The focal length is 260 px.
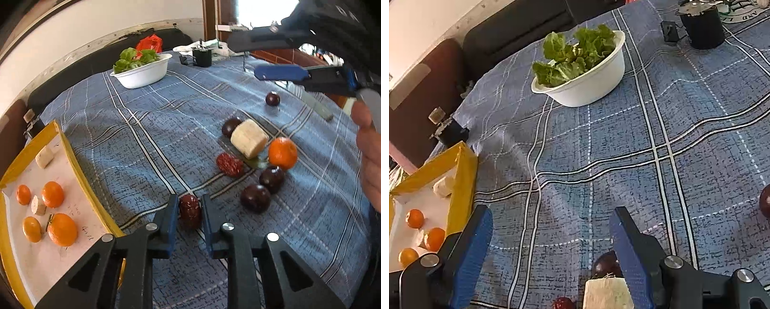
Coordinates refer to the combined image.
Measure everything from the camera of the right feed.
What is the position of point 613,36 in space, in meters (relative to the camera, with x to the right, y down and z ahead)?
(0.052, -0.168, 0.342)

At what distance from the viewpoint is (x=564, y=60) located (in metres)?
0.341

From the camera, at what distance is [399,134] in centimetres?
118.0

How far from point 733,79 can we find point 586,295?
257mm

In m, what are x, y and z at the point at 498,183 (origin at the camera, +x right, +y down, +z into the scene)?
(-0.111, 0.040, 0.341)

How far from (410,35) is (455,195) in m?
2.124

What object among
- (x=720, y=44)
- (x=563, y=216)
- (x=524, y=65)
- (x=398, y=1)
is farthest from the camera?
(x=398, y=1)

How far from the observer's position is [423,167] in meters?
0.419

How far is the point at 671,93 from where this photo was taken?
27.7cm

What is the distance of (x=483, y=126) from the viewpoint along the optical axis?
487 millimetres

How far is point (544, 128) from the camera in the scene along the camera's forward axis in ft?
1.200

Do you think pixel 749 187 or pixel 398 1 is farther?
pixel 398 1

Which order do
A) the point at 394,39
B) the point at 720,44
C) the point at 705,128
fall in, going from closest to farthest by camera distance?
the point at 705,128 < the point at 720,44 < the point at 394,39

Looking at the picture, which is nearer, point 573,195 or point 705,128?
point 705,128

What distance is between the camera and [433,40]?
1707mm

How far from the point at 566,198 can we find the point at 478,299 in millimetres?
143

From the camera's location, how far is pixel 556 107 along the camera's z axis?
0.398 m

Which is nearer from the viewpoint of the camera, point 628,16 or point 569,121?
point 569,121

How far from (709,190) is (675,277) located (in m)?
0.141

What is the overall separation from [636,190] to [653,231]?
43 millimetres

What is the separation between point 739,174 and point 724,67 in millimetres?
147

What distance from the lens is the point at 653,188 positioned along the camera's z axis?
0.217m

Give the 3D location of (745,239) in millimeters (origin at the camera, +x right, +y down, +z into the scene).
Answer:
(120, 61, 149)
